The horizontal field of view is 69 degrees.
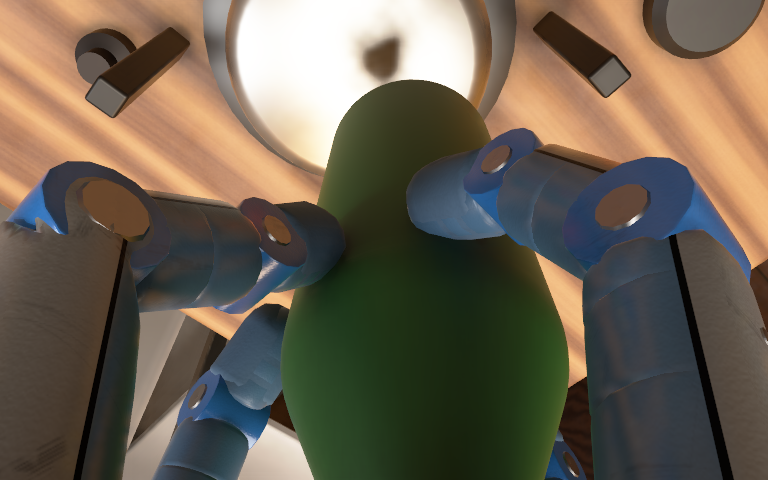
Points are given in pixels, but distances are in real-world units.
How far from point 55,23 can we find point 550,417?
38.0 cm

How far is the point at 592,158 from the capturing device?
0.279 feet

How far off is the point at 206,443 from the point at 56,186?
0.254 ft

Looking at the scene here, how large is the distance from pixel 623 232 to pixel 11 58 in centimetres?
41.5

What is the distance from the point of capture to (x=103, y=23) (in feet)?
1.15

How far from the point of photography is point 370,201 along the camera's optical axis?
13.8 centimetres

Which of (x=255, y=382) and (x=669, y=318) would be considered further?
(x=255, y=382)

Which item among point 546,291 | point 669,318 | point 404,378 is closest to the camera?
point 669,318

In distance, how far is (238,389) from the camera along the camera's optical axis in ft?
0.43

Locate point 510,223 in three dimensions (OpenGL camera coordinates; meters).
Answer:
(0.022, 0.003, -0.095)

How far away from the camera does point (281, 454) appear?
0.79 m

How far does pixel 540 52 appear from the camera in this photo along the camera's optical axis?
36.5 cm

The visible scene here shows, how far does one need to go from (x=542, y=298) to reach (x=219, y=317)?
406 millimetres

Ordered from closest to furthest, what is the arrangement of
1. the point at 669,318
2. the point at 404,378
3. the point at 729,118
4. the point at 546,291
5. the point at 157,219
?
the point at 669,318, the point at 157,219, the point at 404,378, the point at 546,291, the point at 729,118

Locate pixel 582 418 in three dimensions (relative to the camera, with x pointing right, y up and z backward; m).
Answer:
(0.500, -0.450, -1.400)

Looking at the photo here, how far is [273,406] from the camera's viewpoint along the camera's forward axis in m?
1.22

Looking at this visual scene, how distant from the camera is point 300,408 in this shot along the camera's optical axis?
4.44 inches

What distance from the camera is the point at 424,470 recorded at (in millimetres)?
90

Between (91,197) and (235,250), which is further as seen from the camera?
(235,250)

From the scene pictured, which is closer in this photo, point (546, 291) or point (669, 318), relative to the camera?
point (669, 318)

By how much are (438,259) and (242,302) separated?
0.129 feet

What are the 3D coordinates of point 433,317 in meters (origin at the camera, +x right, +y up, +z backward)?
(0.009, -0.015, -0.104)

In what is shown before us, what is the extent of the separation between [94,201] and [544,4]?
1.125ft
